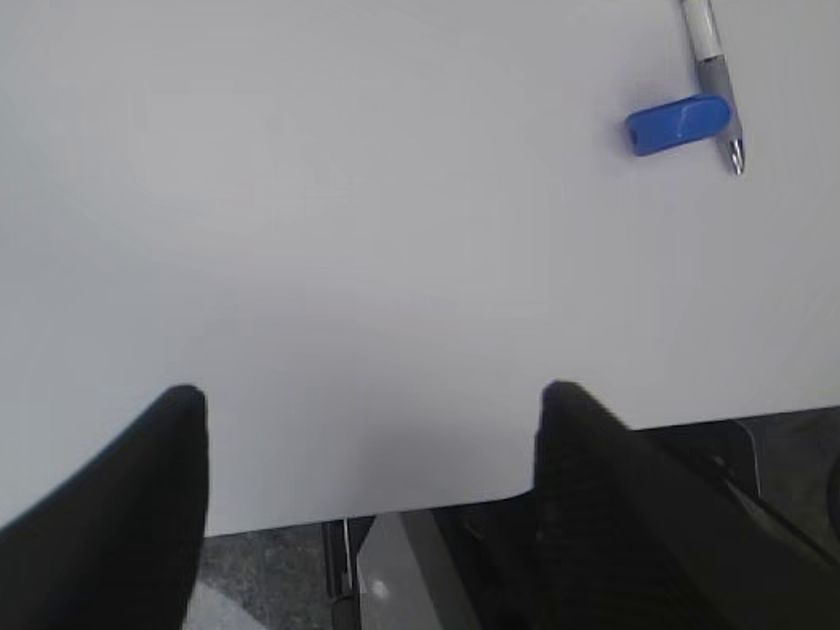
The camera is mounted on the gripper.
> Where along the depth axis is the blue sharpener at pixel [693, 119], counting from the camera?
About 0.337 m.
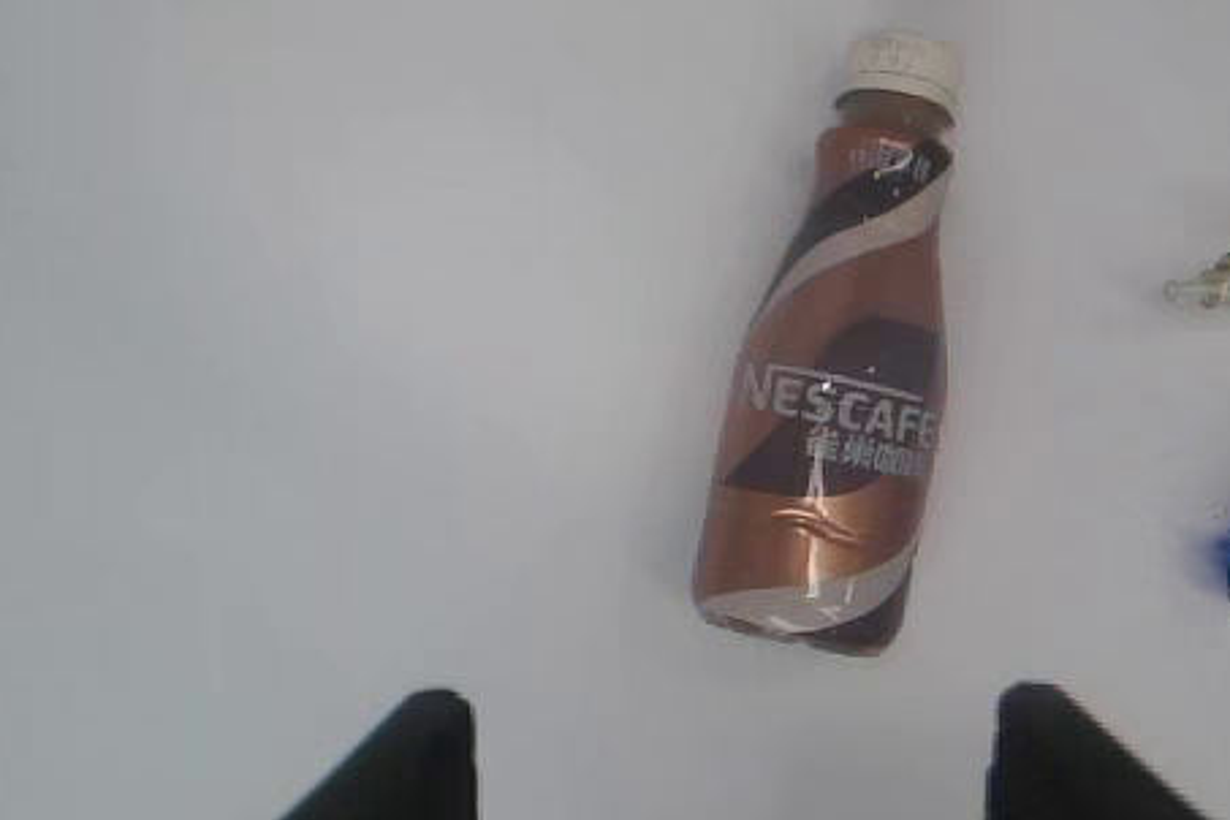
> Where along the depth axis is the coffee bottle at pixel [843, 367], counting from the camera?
About 0.338 m.
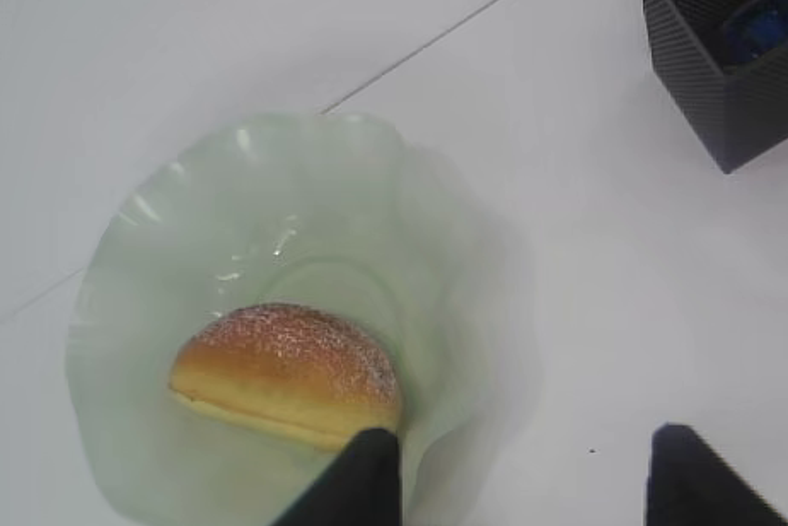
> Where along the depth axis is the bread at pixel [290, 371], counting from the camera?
About 0.377 m.
